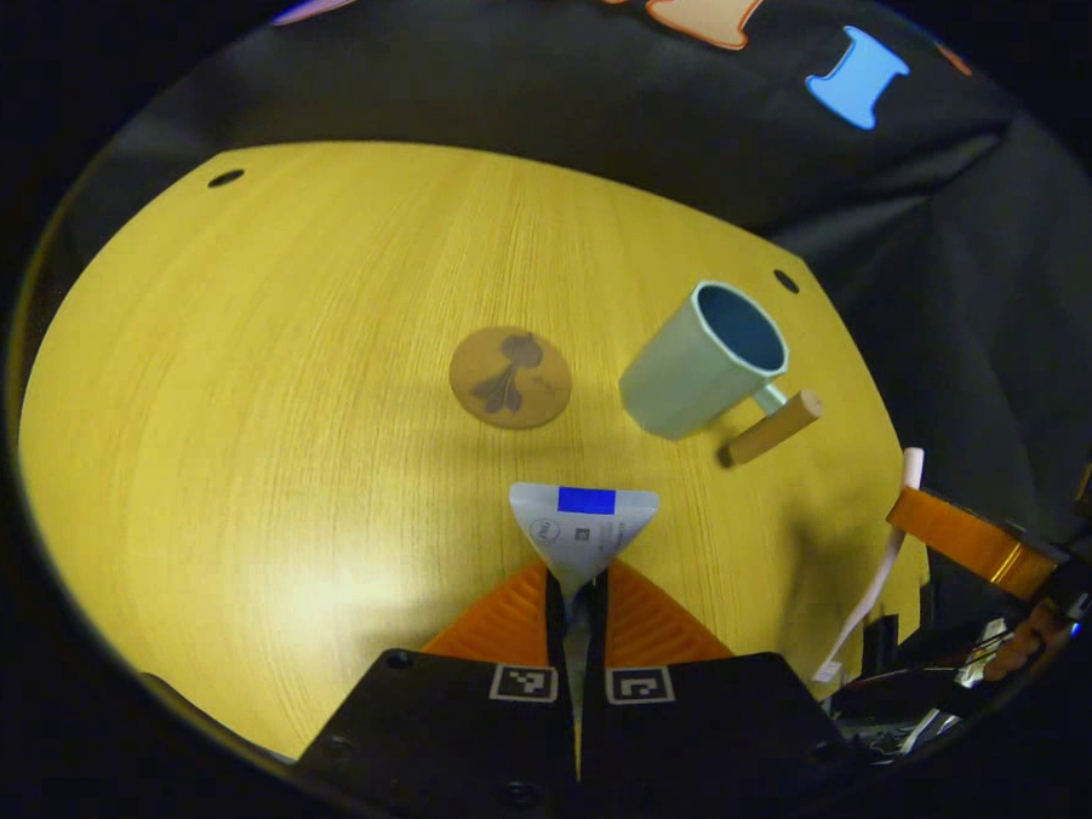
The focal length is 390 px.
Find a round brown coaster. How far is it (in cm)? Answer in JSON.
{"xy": [512, 379], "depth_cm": 24.3}
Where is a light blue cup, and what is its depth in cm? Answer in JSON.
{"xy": [710, 361], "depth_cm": 19.8}
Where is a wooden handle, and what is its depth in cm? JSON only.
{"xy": [792, 419], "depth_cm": 20.2}
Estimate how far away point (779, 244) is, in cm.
59.1
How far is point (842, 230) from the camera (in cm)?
53.8
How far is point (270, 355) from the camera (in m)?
0.186
